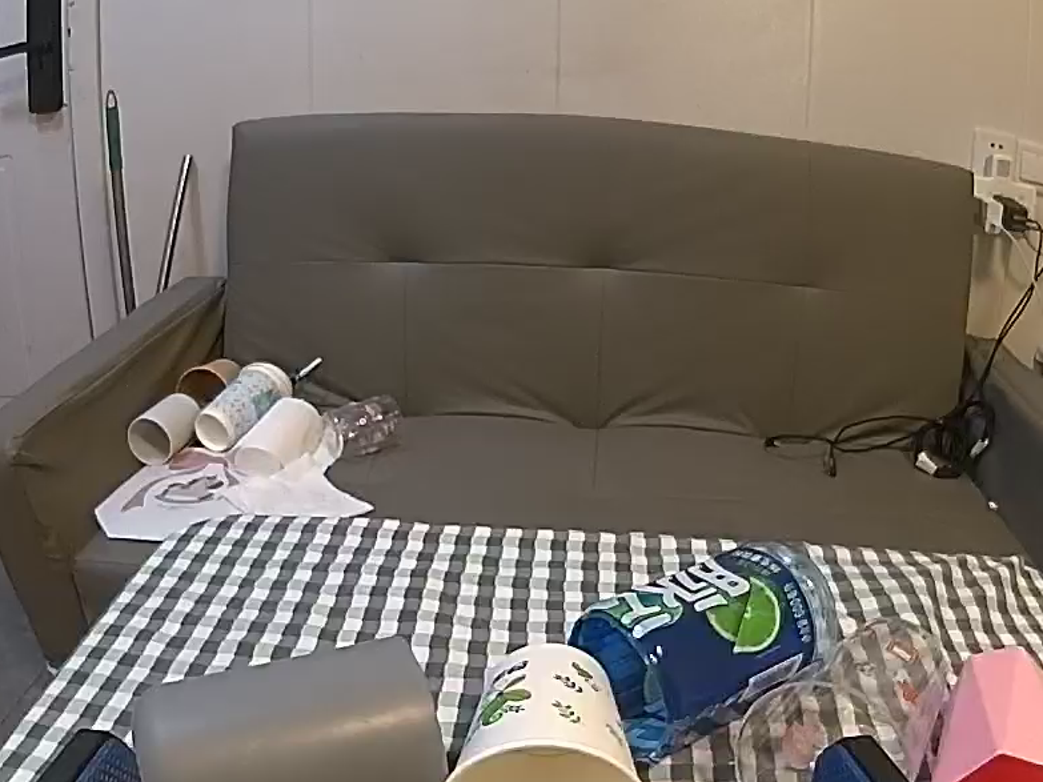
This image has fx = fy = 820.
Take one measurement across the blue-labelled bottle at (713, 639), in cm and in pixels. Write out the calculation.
Actual size ≈ 6.3 cm
Opposite edges: (676, 572), (749, 703)
Size in the image = √((749 − 676)² + (703 − 572)²) = 150 px
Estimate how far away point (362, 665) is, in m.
0.278
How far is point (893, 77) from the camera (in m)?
1.041
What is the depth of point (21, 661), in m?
1.135
